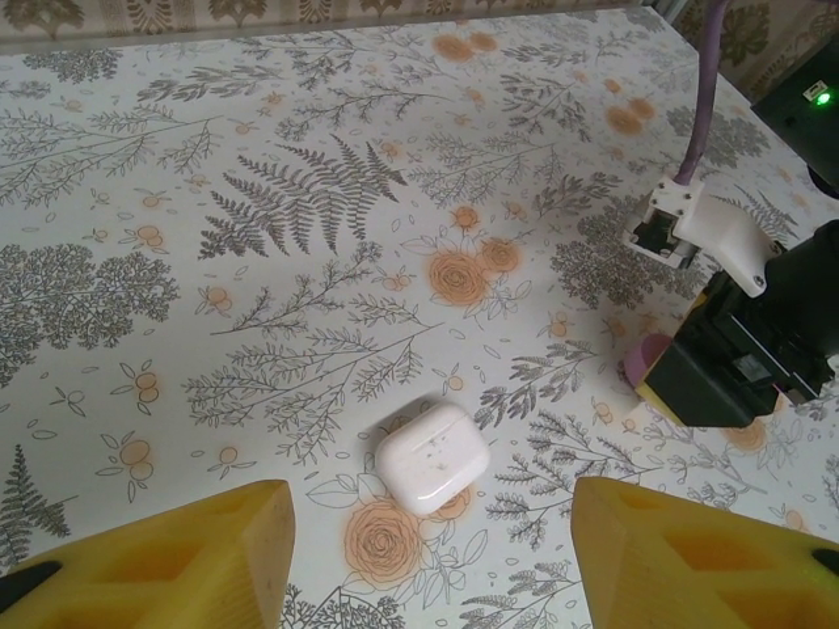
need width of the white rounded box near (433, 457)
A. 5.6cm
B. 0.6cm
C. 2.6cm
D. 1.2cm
A
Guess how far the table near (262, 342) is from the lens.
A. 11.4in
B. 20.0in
A
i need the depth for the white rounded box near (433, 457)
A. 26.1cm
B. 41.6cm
A
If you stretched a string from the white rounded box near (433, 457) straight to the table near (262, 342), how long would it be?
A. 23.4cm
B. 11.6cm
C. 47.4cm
B
